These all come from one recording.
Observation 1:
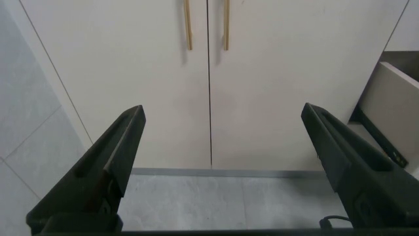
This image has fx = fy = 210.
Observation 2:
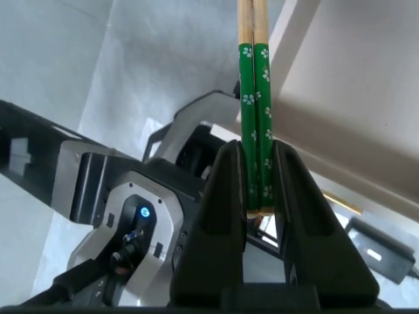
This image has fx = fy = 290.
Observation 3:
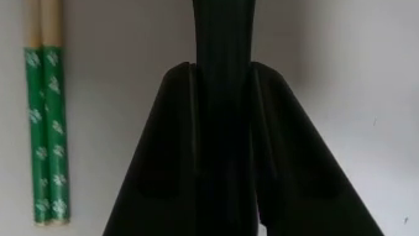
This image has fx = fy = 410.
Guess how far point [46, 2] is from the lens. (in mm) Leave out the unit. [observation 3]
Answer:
147
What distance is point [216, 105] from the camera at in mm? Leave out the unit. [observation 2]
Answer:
777
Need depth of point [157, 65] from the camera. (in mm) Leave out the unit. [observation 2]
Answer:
1113
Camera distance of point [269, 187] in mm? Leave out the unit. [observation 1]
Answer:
802
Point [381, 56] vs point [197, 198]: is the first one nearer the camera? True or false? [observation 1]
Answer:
true
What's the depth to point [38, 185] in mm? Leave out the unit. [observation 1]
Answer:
525
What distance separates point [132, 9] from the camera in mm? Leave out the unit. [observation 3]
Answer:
149
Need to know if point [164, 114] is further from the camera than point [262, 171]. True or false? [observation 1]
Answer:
false
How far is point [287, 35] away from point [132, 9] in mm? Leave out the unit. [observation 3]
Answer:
59
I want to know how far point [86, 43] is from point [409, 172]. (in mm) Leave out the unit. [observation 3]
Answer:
136
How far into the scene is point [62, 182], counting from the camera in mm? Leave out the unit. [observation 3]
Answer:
166
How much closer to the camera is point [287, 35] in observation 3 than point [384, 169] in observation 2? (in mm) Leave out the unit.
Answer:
348
